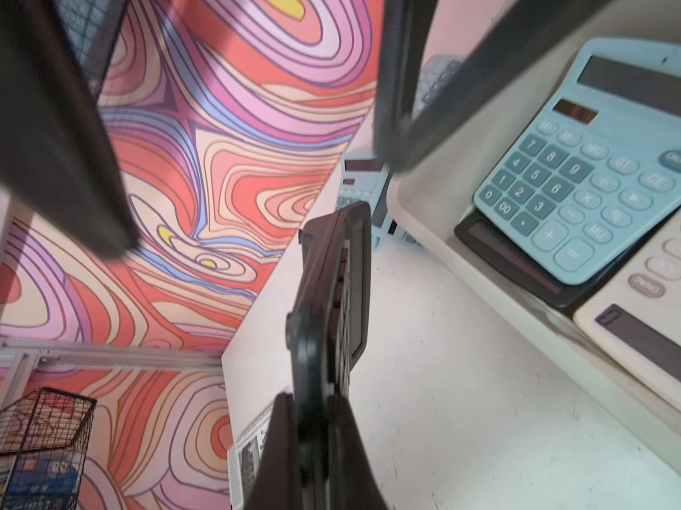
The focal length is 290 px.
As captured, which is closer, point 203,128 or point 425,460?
point 425,460

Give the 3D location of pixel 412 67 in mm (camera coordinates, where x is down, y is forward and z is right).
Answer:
(-50, 81, 20)

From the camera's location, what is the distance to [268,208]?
0.613 meters

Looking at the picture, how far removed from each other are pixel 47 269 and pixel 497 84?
704mm

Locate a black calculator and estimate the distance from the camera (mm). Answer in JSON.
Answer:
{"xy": [511, 260], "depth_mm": 259}

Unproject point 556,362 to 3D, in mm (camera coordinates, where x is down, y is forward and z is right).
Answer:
(52, 151, 111)

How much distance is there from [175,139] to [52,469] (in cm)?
46.3

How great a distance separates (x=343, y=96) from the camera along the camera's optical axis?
55.3 centimetres

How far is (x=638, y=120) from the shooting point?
20.4 centimetres

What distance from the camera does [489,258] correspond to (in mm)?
272

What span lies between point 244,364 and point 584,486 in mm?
596

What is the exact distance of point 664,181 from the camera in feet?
0.622

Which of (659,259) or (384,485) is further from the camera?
(384,485)

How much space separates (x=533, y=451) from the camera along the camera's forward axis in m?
0.259

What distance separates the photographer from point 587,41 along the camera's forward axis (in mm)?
225

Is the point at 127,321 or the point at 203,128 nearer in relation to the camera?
the point at 203,128

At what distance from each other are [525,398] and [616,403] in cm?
15.9

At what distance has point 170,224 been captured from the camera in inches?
21.43
